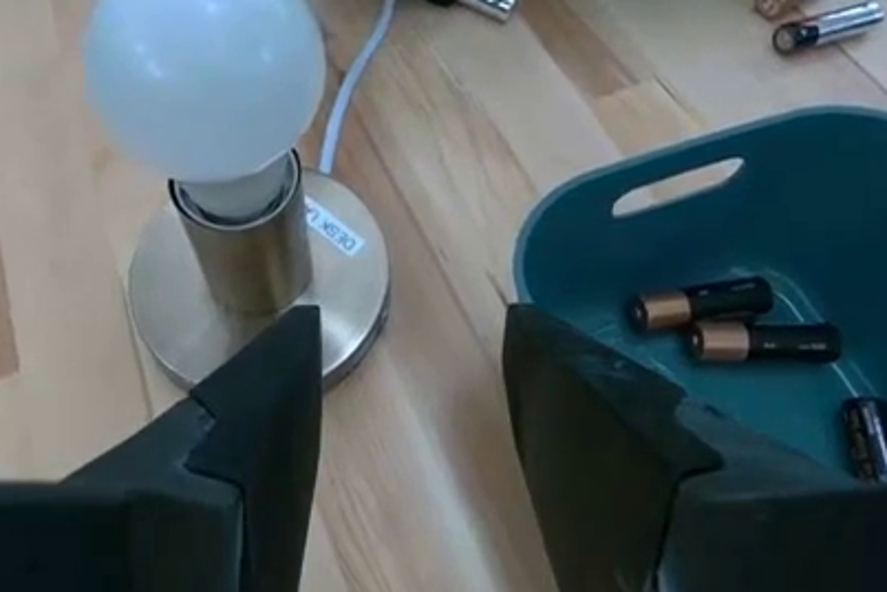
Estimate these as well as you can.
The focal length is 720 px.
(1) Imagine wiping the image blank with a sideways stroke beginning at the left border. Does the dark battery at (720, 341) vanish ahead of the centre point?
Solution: no
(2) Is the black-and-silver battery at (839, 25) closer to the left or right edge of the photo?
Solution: right
